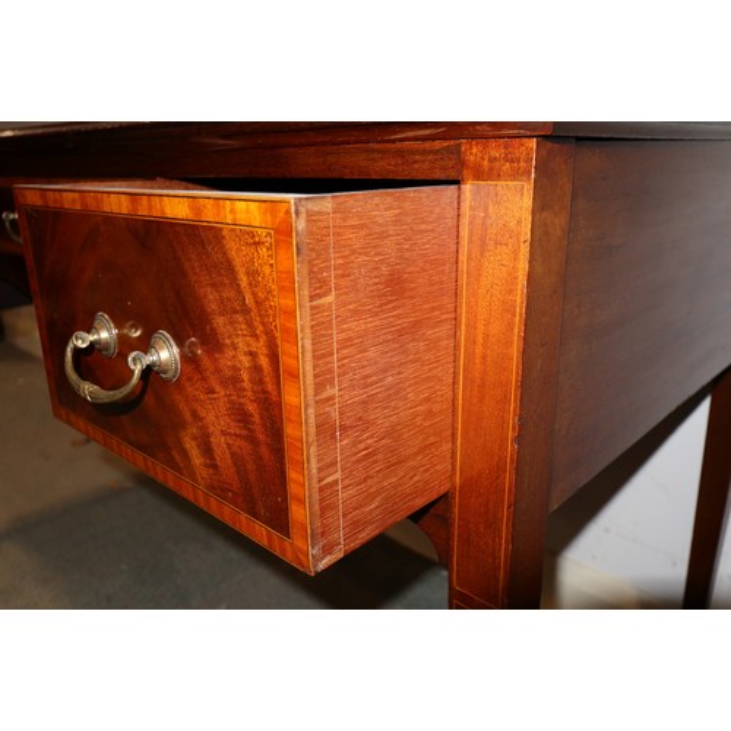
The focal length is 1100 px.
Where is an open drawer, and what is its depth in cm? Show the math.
Position in the image: (256, 347)
Edge pixels: (28, 250), (449, 430)
Span in the image = √((449 − 28)² + (430 − 250)²) = 458 px
Physical span ≈ 27.0 cm
Depth = focal length × physical span ÷ span in the image = 1100 × 27.0 ÷ 458 = 64.8 cm
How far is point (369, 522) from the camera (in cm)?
65.8
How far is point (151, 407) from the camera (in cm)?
72.0
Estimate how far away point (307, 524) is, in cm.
62.4
